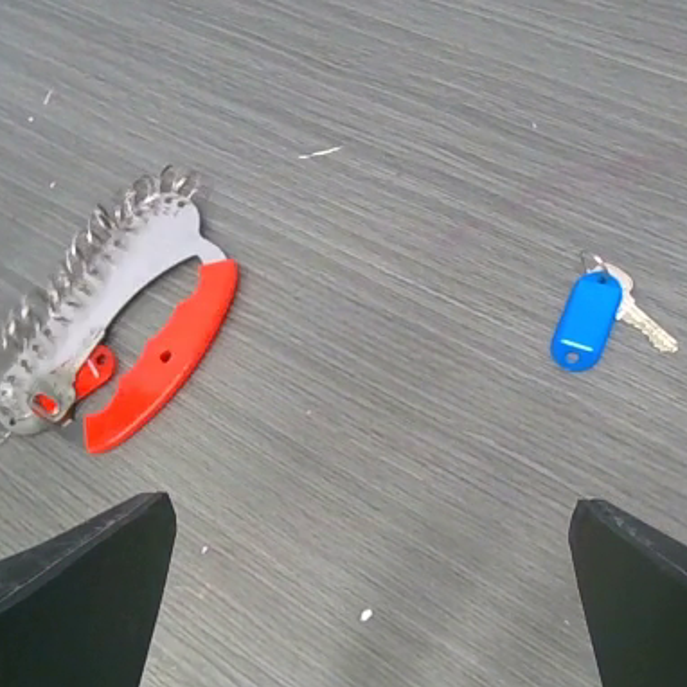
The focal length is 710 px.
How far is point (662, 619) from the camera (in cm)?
10.2
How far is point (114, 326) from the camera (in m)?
0.366
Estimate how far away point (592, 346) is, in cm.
30.9
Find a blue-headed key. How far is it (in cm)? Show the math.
Position in the image: (587, 322)
Edge pixels: (567, 370), (607, 271)
Size in pixels = sqrt((607 - 567)**2 + (370 - 271)**2) = 107 px
True size ~ 5.0 cm
Distance from the camera = focal length * true size / size in pixels = 710 * 5.0 / 107 = 33.2 cm
